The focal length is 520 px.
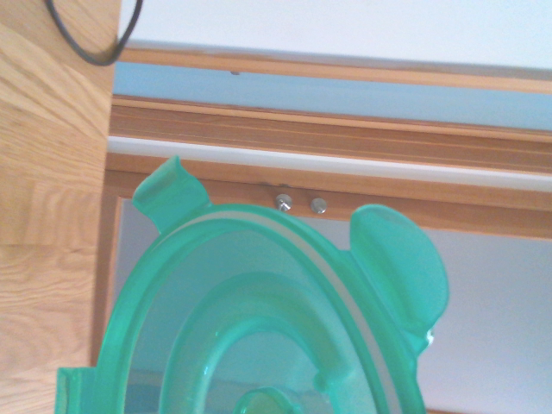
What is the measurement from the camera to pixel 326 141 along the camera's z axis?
6.471 feet

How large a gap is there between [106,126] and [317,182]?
6.002ft

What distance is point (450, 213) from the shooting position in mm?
2100

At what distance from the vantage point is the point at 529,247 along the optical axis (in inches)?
78.73

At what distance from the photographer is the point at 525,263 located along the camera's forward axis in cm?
201.6

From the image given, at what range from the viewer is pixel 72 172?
0.507 meters

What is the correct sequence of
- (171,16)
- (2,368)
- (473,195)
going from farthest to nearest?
(473,195), (171,16), (2,368)

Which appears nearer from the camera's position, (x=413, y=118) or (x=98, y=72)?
(x=98, y=72)

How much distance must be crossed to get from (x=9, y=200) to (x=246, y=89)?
1.286 metres

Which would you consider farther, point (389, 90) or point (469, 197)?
point (469, 197)

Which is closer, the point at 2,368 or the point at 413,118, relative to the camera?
the point at 2,368

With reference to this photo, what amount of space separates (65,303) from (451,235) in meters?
1.807

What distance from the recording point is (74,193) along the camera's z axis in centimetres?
51.4

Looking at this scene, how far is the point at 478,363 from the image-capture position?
218.1cm

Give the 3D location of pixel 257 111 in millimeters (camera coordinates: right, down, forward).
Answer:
(-68, -316, 1820)

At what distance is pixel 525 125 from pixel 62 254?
1.496 m

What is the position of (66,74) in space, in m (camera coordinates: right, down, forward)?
(-0.192, -0.117, 0.482)

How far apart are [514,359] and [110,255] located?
1.845 metres

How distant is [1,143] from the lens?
1.317 feet

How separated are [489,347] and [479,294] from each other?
0.244 metres

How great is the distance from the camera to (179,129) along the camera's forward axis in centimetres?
207.4

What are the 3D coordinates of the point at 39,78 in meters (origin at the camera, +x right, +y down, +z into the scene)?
(-0.198, -0.104, 0.441)

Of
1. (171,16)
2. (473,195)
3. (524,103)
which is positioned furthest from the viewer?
(473,195)
